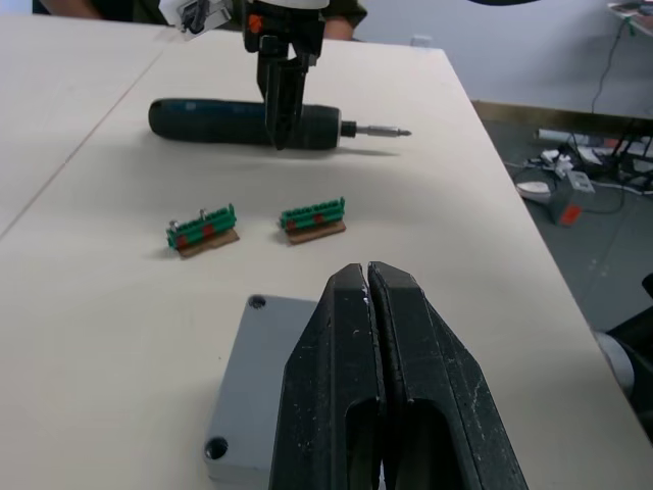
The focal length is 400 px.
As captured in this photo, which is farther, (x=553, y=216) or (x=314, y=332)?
(x=553, y=216)

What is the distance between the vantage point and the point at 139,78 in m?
0.42

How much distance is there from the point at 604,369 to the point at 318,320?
0.20 meters

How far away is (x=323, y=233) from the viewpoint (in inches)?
10.30

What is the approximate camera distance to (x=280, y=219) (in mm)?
259

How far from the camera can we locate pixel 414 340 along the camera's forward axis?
64 mm

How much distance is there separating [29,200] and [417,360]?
0.30 meters

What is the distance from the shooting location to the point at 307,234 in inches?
10.23

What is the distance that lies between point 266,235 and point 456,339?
20.7 cm

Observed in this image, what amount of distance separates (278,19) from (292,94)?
44mm

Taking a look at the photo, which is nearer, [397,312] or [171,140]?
[397,312]

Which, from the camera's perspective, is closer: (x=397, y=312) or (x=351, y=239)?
(x=397, y=312)

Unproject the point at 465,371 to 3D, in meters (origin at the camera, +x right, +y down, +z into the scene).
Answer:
(0.021, 0.019, 0.061)

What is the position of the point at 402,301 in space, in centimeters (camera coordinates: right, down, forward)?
(1.3, 1.0, 7.2)

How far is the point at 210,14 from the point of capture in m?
0.28

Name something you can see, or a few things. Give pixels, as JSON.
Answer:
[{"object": "flat lid", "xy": [255, 378]}]

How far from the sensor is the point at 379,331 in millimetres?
69

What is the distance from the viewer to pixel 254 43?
0.774 ft
